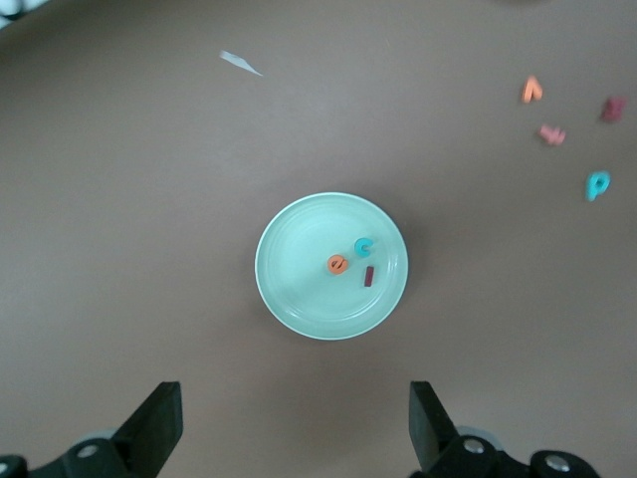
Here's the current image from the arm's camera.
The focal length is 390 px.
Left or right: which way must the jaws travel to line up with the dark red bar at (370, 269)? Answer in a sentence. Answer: In this image, the dark red bar at (370, 269) sits on the gripper's right.
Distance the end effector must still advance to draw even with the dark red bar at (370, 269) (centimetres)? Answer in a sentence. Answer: The remaining forward travel before the fingers are even with the dark red bar at (370, 269) is 35.4 cm.
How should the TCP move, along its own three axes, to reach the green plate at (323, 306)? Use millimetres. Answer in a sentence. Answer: Measured from the fingertips in the gripper frame, the green plate at (323, 306) lies 13 mm right, 55 mm down and 360 mm forward.
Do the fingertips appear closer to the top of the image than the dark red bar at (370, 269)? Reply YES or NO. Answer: NO.
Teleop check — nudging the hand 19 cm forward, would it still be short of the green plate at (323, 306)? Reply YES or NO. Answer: YES
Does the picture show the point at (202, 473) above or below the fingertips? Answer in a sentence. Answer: The point at (202, 473) appears below the fingertips in the picture.
